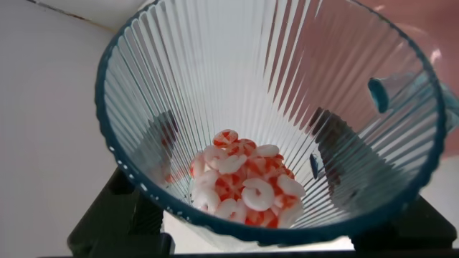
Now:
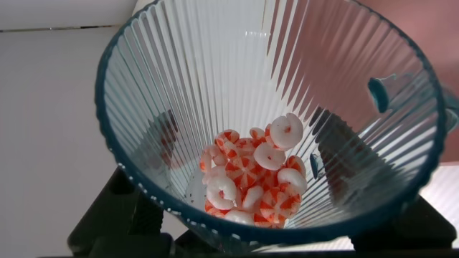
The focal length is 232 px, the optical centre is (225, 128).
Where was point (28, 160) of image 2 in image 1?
out of view
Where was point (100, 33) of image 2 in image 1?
[88, 26]
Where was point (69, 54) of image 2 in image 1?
[49, 31]
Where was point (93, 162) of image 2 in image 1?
[32, 144]
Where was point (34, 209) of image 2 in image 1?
out of view
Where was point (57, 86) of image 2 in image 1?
[22, 54]
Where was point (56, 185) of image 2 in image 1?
out of view
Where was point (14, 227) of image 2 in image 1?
out of view
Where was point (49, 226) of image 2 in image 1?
out of view
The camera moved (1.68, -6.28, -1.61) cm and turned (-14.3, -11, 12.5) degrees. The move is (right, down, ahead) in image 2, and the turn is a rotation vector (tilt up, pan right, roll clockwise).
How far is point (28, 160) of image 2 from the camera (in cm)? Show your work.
Same point in image 1: out of view, so can't triangulate
Depth ~ 30.5 cm
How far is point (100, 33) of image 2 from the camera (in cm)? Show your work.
Same point in image 1: (88, 26)
Lens distortion: small
Without the rotation = (88, 26) rotated by (14.3, 11, -12.5) degrees = (104, -7)
Parallax in y = -7 - 33 = -40 px
Pixels from centre = -7 - 128 = -135 px
Depth = (focal length * move down - pixels from centre * move ahead) / parallax = (232 * (-6.28) - (-135) * (-1.61)) / (-40) = (-1456.96 - 217.35) / (-40) = -1674.31 / (-40) = 41.9 cm
